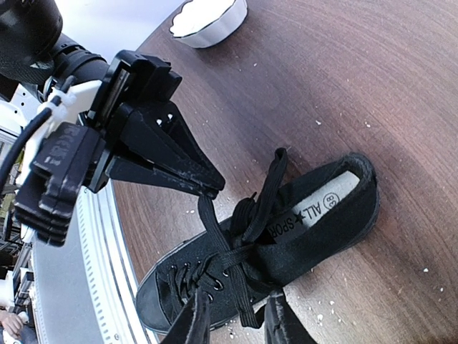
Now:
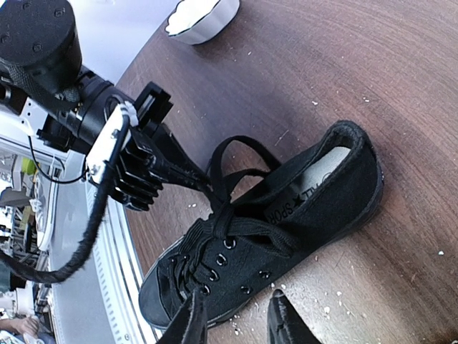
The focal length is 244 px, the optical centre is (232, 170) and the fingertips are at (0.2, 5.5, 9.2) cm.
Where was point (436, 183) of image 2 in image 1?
[426, 208]
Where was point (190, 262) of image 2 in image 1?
[193, 271]
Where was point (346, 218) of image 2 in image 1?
[346, 238]
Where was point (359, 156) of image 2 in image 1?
[367, 188]
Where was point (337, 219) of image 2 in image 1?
[339, 239]
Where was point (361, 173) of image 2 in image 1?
[364, 201]
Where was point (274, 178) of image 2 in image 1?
[278, 194]
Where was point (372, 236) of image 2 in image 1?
[365, 252]
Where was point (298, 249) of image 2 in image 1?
[301, 263]
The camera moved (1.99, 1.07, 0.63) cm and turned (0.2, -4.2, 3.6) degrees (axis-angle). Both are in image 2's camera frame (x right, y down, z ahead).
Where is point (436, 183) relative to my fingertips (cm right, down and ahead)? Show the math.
Same point in image 1: (426, 208)
Lens distortion: too large to triangulate
Depth by eye ≈ 12.7 cm
Right of the camera ≈ 14.2 cm
Down from the camera ≈ 0.9 cm
Offset = (right, down, depth) - fingertips = (14.2, 0.9, 12.7) - (0.2, 5.5, 9.2) = (14.0, -4.6, 3.5) cm
If I closed now, would that point be between the fingertips? no
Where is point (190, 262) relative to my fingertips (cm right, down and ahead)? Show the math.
Same point in image 1: (193, 271)
Lens distortion: small
With the camera's turn undone = (193, 271) rotated by (-0.2, 4.2, -3.6) degrees = (217, 273)
Parallax in x = 217 - 190 = 27 px
Pixels from centre = 217 - 232 = -15 px
Depth = (focal length · move right - pixels from centre · move ahead) / parallax = (244 · 1.99 - (-15) · 0.63) / 27 = (485.56 - (-9.45)) / 27 = 495.01 / 27 = 18.3 cm
Right of the camera ≈ -3.3 cm
Down from the camera ≈ 7.4 cm
Offset = (right, down, depth) - fingertips = (-3.3, 7.4, 18.3) - (0.2, 5.5, 9.2) = (-3.5, 1.9, 9.1) cm
If I closed now, would that point be between the fingertips? no
